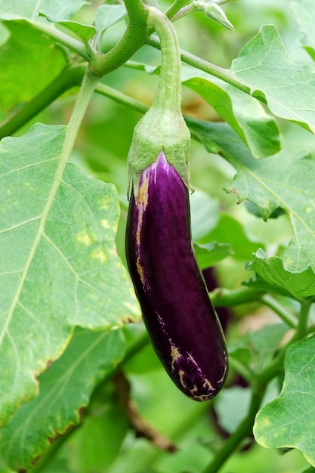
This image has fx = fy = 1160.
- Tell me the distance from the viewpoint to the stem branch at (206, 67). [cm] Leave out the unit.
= 77.1
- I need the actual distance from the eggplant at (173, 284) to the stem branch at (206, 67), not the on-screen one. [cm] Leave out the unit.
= 15.7
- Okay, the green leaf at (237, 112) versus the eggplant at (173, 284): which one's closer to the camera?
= eggplant
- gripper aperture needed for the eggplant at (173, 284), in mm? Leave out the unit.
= 41
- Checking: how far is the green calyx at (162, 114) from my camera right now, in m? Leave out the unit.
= 0.718
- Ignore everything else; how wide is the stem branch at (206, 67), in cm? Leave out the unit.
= 0.7
